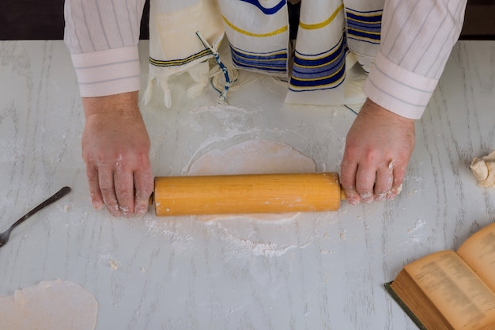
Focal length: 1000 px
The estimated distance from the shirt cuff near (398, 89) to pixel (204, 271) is 1 ft.
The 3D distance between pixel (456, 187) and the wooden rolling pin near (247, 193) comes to 1 ft.
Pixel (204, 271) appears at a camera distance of 4 ft.
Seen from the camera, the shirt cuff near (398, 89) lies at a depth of 4 ft.
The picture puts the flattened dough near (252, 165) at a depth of 5 ft.
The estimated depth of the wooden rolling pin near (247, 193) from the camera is 4 ft.
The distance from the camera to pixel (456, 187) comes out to 5 ft.
